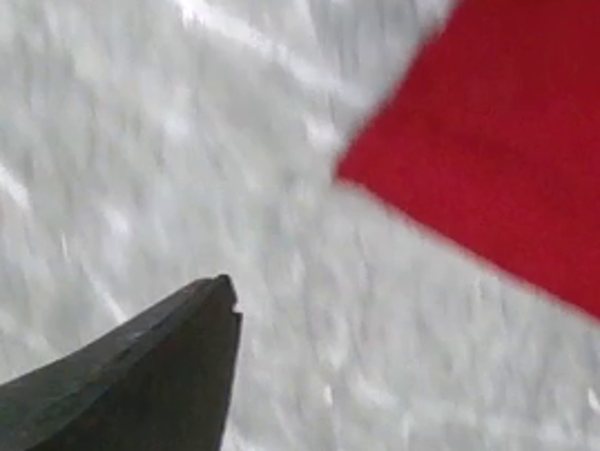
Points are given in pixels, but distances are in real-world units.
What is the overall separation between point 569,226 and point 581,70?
40 mm

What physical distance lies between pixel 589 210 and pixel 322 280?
75 mm

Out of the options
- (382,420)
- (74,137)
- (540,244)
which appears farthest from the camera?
(382,420)

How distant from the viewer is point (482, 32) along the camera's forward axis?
0.207 meters

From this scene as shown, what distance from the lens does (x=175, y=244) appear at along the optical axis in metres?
0.268

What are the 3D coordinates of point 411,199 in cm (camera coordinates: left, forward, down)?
(-2.8, 23.5, -0.6)

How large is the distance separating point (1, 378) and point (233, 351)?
0.598 feet

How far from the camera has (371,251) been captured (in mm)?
251

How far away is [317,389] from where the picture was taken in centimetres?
28.1

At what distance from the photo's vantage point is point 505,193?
226 millimetres

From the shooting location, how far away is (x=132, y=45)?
240 mm

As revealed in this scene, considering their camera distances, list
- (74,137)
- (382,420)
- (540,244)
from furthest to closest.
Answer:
(382,420) > (74,137) > (540,244)

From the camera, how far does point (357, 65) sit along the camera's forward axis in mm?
225

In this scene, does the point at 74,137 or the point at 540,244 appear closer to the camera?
the point at 540,244

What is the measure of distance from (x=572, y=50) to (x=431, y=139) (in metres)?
0.040

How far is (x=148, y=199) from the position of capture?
26.2cm

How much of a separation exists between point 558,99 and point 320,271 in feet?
0.269

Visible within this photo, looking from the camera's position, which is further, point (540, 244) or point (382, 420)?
point (382, 420)

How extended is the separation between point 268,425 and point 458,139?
4.56 inches

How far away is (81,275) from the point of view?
0.930 feet

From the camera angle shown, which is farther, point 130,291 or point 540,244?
point 130,291

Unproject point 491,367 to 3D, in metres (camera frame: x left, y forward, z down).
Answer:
(-0.053, 0.260, 0.039)

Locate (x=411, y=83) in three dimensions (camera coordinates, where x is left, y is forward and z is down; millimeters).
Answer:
(-26, 220, -33)
